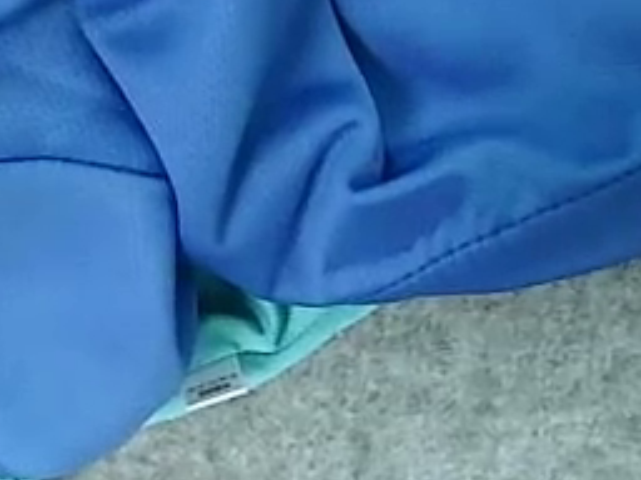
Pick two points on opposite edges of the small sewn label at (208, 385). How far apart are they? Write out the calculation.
Physical span ≈ 1.3 cm
Opposite edges: (184, 395), (242, 372)
Span in pixels = √((242 − 184)² + (395 − 372)²) = 62 px
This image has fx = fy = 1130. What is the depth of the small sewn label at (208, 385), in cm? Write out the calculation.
Depth = focal length × physical span / span in pixels = 1130 × 1.3 / 62 = 23.7 cm
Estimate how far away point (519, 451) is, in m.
0.249
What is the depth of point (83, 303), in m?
0.206
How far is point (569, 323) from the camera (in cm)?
24.5
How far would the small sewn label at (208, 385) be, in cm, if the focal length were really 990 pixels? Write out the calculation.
Depth = focal length × physical span / span in pixels = 990 × 1.3 / 62 = 20.8 cm
